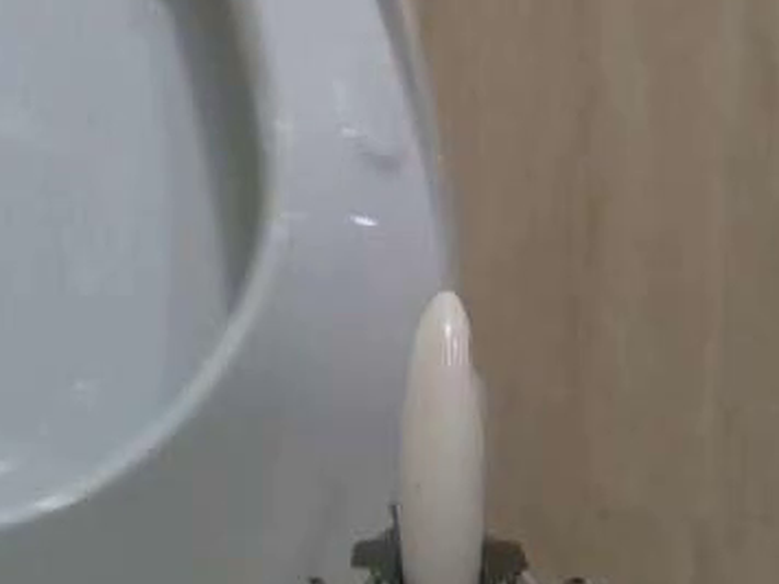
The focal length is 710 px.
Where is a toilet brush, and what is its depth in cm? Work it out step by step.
Pixel: (445, 462)
Edge pixels: (401, 468), (484, 468)
Span in pixels = 484 - 401 = 83 px
Actual span ≈ 2.0 cm
Depth = focal length * actual span / span in pixels = 710 * 2.0 / 83 = 17.1 cm
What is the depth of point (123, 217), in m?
0.29
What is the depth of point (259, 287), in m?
0.25
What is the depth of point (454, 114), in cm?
79.5
